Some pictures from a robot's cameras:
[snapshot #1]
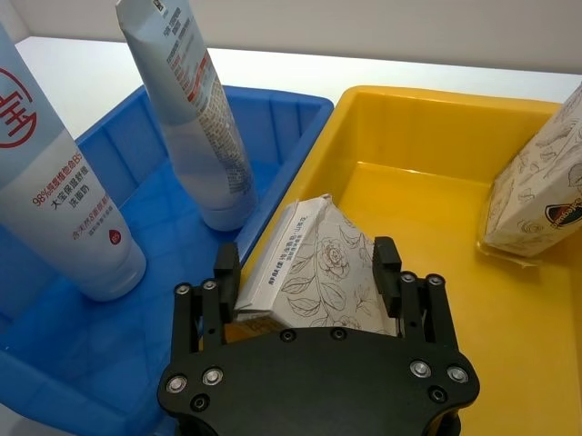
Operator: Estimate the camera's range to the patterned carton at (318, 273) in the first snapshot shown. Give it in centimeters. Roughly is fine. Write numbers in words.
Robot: sixteen centimetres
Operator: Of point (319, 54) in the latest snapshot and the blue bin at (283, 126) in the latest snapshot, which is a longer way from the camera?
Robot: point (319, 54) in the latest snapshot
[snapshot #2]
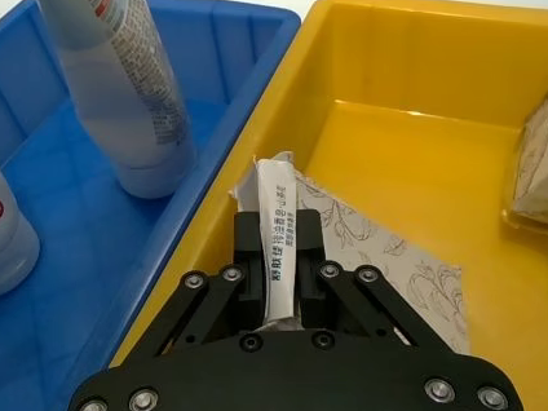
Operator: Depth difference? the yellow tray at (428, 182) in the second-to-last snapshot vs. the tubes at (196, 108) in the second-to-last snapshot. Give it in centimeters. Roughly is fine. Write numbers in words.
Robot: ten centimetres
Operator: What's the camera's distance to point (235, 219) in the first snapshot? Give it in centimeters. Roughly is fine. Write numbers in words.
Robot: twenty-seven centimetres
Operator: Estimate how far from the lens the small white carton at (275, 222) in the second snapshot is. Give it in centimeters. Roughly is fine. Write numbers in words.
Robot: sixteen centimetres
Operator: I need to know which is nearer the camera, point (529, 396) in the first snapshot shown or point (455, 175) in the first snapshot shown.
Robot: point (529, 396) in the first snapshot shown
